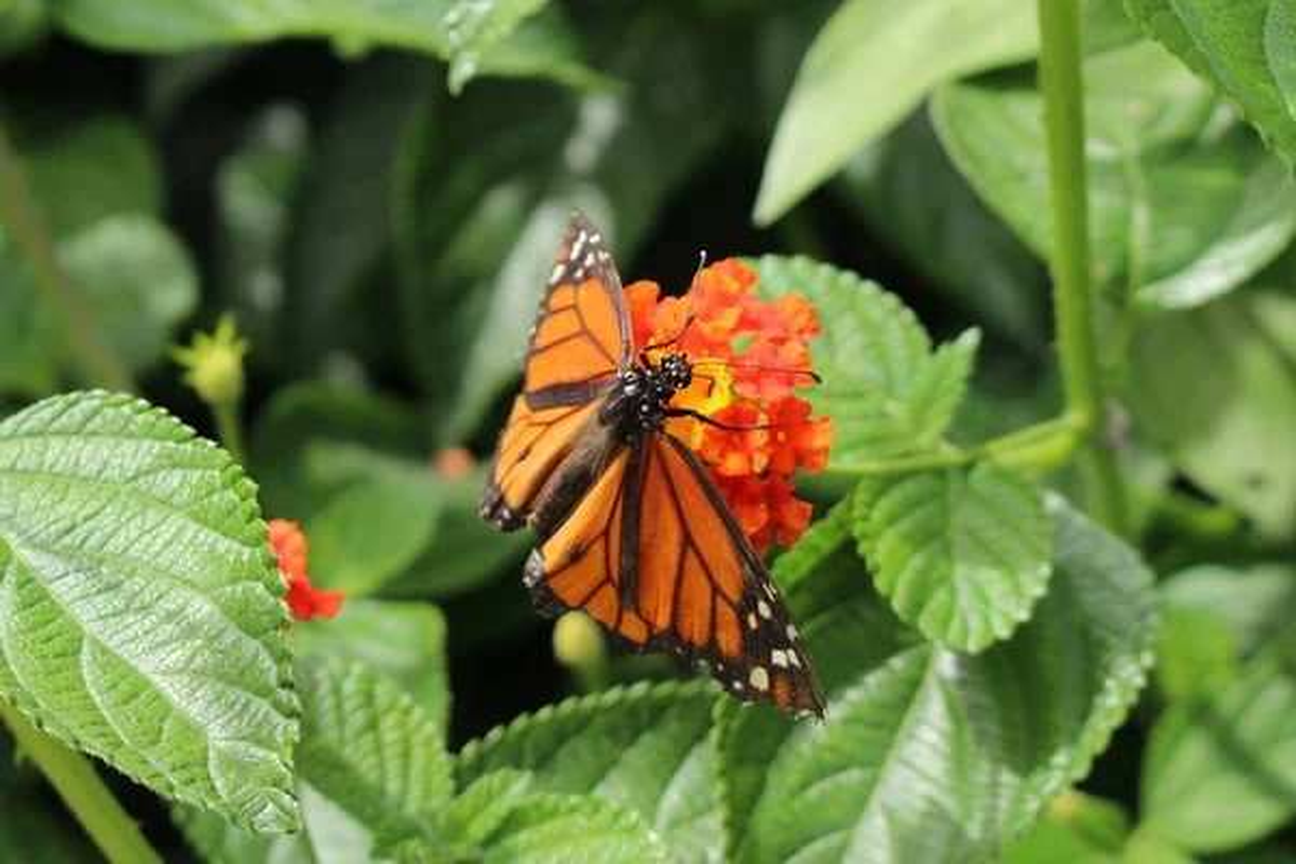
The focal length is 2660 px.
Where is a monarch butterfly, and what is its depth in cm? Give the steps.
Position in the image: (631, 497)
Edge pixels: (541, 303), (744, 700)
Apparent size = sqrt((744 - 541)**2 + (700 - 303)**2) = 446 px
Actual size ~ 6.6 cm
Distance = focal length * actual size / apparent size = 2660 * 6.6 / 446 = 39.4 cm
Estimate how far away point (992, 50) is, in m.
0.526
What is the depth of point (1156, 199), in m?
0.502
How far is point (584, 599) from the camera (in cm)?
39.5
